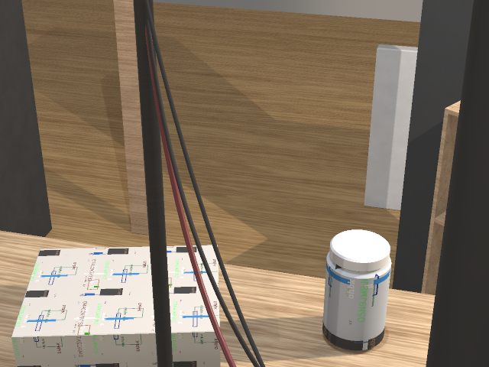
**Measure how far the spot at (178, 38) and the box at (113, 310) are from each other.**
About 397.0 cm, straight-line.

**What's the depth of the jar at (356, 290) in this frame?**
The camera is 85.6 cm from the jar at (356, 290).

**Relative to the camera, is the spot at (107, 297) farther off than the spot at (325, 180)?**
no

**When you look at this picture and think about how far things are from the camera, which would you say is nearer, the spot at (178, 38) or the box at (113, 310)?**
It's the box at (113, 310).

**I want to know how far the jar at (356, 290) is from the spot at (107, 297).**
It comes to 27.3 cm.

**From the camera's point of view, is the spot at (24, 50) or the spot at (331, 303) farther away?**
The spot at (24, 50) sits farther back.

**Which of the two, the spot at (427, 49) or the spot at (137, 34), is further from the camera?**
Probably the spot at (427, 49).

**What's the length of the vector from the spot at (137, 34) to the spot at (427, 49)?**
Straight line: 155.0 cm.

